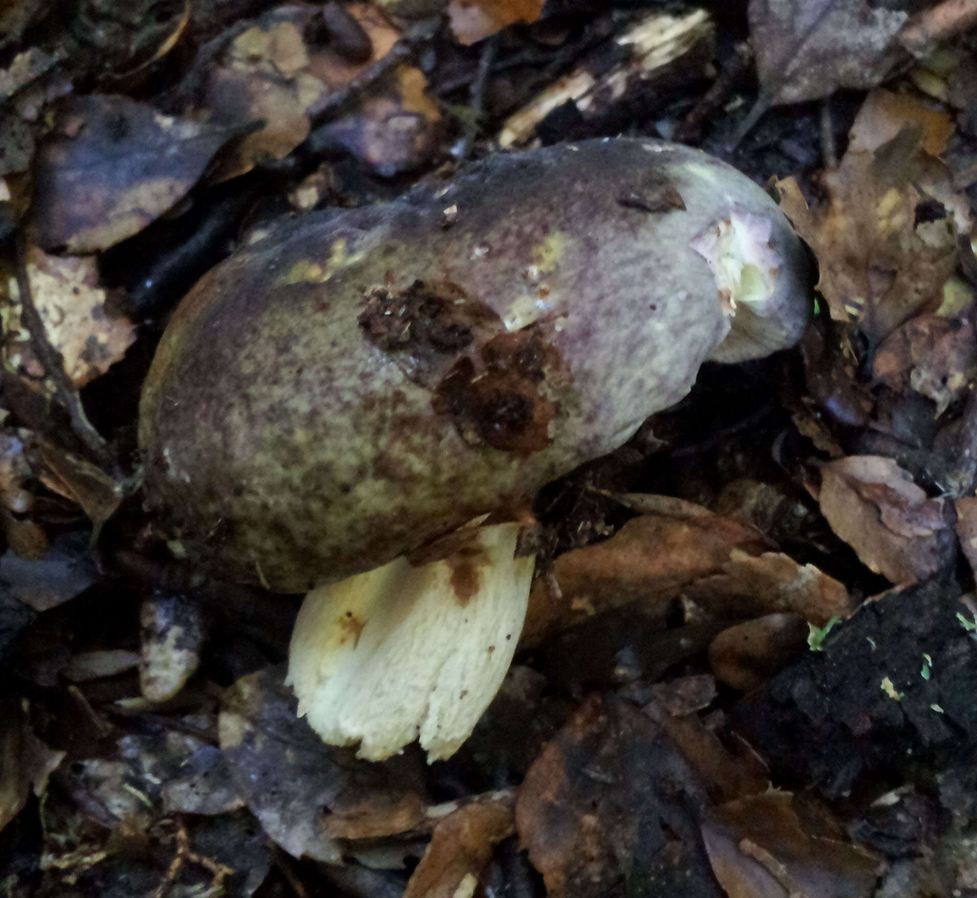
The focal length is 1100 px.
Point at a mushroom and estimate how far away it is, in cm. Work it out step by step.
Pixel: (443, 403)
Edges: (237, 579), (721, 163)
Apparent span = √((721 − 237)² + (579 − 163)²) = 638 px
Physical span ≈ 7.4 cm
Distance = focal length × physical span / apparent span = 1100 × 7.4 / 638 = 12.8 cm
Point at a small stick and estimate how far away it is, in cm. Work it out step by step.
Pixel: (55, 365)
Edges: (17, 238), (107, 469)
Apparent span = √((107 − 17)² + (469 − 238)²) = 248 px
Physical span ≈ 3.7 cm
Distance = focal length × physical span / apparent span = 1100 × 3.7 / 248 = 16.4 cm
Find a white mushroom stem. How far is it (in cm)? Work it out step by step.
Pixel: (411, 647)
Edges: (310, 719), (532, 561)
Apparent span = √((532 − 310)² + (719 − 561)²) = 272 px
Physical span ≈ 3.6 cm
Distance = focal length × physical span / apparent span = 1100 × 3.6 / 272 = 14.6 cm
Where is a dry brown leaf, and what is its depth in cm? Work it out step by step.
Pixel: (637, 568)
Edges: (526, 617), (750, 525)
Apparent span = √((750 − 526)² + (617 − 525)²) = 242 px
Physical span ≈ 3.5 cm
Distance = focal length × physical span / apparent span = 1100 × 3.5 / 242 = 15.9 cm
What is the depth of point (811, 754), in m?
0.144
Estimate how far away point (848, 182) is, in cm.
16.2
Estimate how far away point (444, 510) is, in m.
0.128
